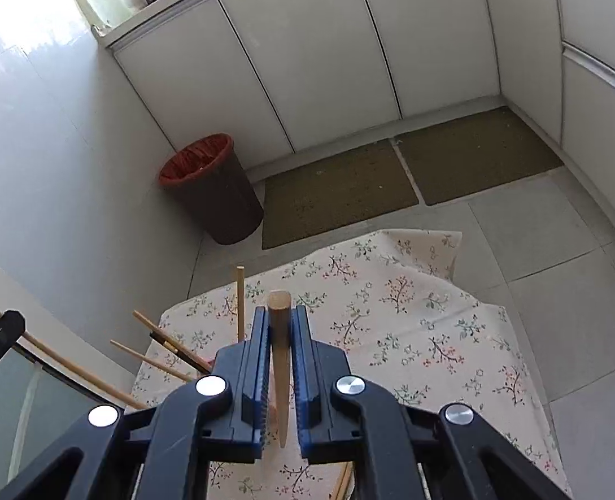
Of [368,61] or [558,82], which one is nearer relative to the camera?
[558,82]

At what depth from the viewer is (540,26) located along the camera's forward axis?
0.60 m

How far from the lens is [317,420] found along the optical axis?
72mm

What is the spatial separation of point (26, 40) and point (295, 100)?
848 millimetres

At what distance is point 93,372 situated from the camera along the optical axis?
1.630ft

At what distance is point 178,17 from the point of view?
0.82 meters

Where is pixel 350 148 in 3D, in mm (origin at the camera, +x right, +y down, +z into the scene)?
(164, -371, 1244)

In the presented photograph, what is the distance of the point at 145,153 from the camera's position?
1.00 metres

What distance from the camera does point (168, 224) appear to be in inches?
41.09

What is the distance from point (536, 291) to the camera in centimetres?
66.4

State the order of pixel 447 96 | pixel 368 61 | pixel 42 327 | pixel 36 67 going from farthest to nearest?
pixel 447 96 → pixel 368 61 → pixel 36 67 → pixel 42 327

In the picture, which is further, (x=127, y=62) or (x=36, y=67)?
(x=127, y=62)

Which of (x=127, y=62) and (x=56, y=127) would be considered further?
(x=127, y=62)

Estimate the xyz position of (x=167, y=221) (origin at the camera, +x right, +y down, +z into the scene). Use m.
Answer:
(-0.445, -0.088, 1.047)

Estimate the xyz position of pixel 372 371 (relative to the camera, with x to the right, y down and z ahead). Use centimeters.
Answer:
(8.8, 16.2, 44.1)

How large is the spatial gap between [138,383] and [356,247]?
0.47m

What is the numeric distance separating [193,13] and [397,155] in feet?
2.68

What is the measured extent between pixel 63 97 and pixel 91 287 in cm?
49.9

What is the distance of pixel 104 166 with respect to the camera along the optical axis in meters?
0.80

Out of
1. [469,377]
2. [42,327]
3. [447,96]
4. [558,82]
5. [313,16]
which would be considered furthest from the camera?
[447,96]

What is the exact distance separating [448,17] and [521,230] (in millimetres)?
681

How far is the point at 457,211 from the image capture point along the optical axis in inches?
35.45

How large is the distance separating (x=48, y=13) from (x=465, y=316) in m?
1.20
